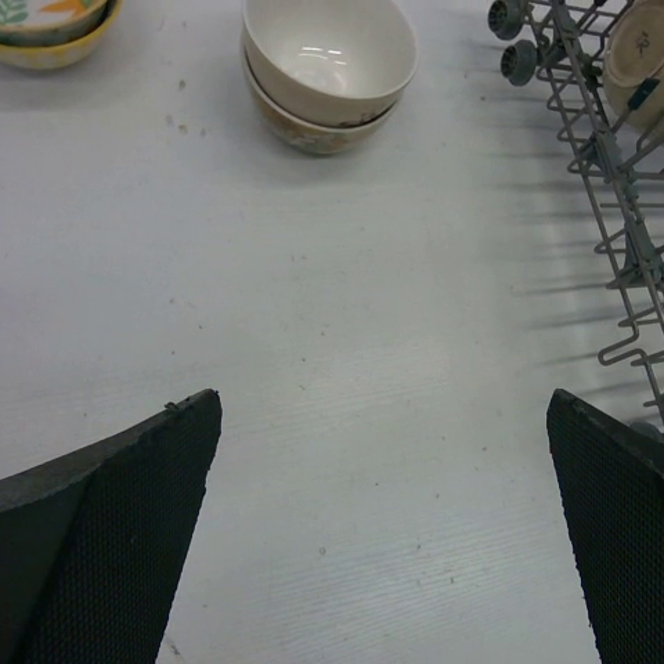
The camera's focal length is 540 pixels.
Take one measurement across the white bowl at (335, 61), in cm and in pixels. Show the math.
Physical span ≈ 10.7 cm
Edges: (252, 63), (417, 63)
Apparent span = 417 - 252 = 165 px
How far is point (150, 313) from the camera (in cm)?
34.7
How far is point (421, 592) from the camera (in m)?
0.350
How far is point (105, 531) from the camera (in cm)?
9.5
